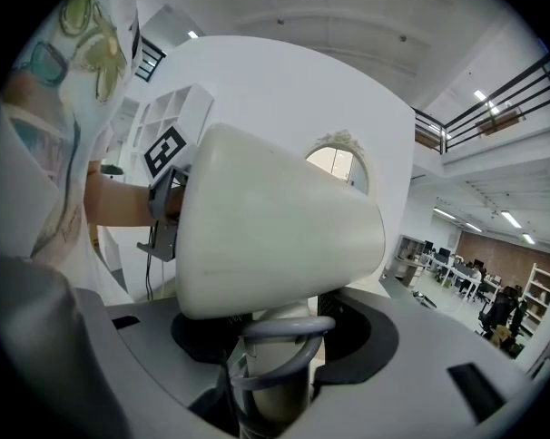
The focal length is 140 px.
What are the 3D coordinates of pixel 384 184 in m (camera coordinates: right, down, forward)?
(0.655, -0.210, 0.672)

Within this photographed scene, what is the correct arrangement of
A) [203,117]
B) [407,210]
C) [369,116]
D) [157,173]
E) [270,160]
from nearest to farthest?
1. [270,160]
2. [157,173]
3. [369,116]
4. [203,117]
5. [407,210]

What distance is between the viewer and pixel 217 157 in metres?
0.053

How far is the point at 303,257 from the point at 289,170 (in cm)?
4.3

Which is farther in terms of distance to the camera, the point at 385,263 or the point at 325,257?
the point at 385,263

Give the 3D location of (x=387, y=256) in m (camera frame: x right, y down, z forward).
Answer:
(0.731, 0.244, 0.719)

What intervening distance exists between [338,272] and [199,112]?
1480 millimetres

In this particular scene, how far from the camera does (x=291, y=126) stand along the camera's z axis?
2.617ft

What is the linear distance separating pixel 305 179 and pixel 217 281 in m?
0.064

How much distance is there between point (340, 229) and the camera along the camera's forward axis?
0.249 feet

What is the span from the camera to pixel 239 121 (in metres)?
0.918

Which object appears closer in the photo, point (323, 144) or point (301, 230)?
point (301, 230)

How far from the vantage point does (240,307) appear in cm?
5.7

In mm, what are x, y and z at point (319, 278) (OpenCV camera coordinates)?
(24, 33, 70)

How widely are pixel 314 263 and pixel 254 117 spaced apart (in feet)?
3.723

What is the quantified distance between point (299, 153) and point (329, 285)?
2.848 ft

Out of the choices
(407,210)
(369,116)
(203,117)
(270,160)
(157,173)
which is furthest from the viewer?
(407,210)

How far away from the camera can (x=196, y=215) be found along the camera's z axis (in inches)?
1.94

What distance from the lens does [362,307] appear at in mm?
59

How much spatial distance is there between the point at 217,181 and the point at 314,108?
103.2 centimetres

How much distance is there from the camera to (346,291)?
80 millimetres

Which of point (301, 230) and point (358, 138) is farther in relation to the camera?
point (358, 138)

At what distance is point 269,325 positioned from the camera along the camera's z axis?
6.2 cm
